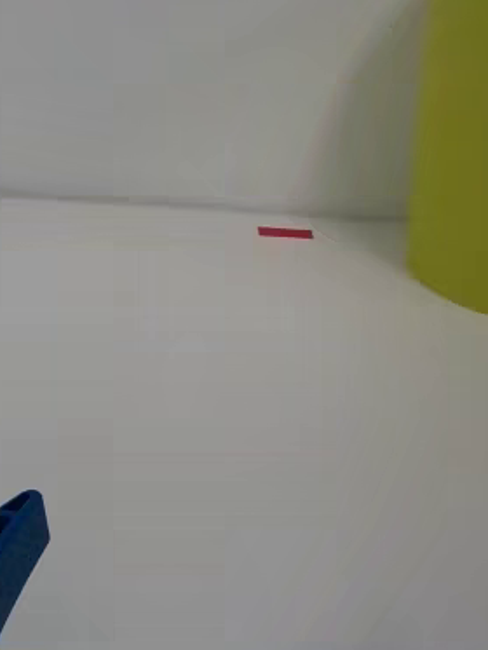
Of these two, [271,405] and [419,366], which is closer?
[271,405]

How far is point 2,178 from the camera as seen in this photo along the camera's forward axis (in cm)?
59.4

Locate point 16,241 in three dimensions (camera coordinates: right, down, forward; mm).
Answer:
(-168, -62, 525)

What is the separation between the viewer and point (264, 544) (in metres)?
0.28

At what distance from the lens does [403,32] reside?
52.8 cm

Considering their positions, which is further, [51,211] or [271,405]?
[51,211]

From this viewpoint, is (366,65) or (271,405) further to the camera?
(366,65)

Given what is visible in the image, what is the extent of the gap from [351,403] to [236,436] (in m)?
0.07

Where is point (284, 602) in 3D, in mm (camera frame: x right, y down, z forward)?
(16, 104, 259)

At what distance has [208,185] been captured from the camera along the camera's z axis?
0.60m

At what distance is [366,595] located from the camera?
0.26 meters

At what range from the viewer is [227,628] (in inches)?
9.79

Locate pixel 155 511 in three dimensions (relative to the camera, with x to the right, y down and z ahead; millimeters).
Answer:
(-37, 79, 296)

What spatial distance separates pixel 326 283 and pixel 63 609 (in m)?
0.31

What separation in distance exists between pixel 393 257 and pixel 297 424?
24.5cm

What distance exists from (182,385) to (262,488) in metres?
0.09

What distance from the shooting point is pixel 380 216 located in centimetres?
61.5

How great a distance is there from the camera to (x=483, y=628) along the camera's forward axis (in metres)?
0.25

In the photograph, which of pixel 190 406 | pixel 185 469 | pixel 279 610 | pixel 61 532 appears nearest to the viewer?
pixel 279 610

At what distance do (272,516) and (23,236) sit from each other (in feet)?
1.09

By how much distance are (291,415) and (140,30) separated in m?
0.34

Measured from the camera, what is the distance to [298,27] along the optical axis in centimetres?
52.7

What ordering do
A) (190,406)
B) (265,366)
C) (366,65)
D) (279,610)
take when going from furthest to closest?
(366,65), (265,366), (190,406), (279,610)
